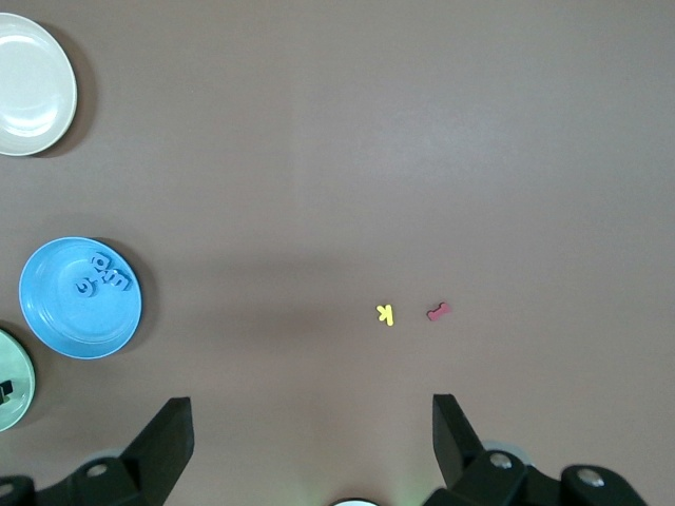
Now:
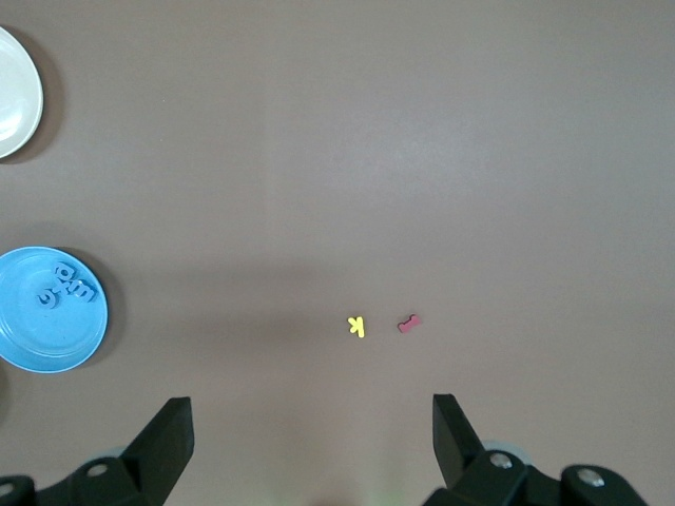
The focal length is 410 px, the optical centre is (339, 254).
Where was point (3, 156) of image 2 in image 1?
[41, 150]
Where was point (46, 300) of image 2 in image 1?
[84, 289]
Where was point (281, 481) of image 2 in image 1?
[310, 466]
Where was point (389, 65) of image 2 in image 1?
[417, 49]
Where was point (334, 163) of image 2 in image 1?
[362, 151]
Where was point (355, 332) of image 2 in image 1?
[384, 320]
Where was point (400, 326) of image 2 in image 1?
[429, 314]
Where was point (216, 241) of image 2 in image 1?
[245, 230]
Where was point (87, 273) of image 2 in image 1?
[121, 263]
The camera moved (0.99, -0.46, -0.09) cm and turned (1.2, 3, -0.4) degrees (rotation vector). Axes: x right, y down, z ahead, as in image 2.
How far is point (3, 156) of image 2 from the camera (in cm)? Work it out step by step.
Same point in image 1: (41, 150)
Lens distortion: small
With the camera's turn undone = (41, 150) rotated by (-1.2, -3, 0.4) degrees = (9, 153)
Parallax in x = 9 - 3 = 6 px, too small to triangulate
Estimated depth ≈ 61.2 cm
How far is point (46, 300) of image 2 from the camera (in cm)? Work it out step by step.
Same point in image 1: (84, 289)
Lens distortion: small
With the camera's turn undone = (84, 289) rotated by (-1.2, -3, 0.4) degrees = (52, 297)
Parallax in x = 52 - 46 = 6 px, too small to triangulate
Estimated depth ≈ 62.8 cm
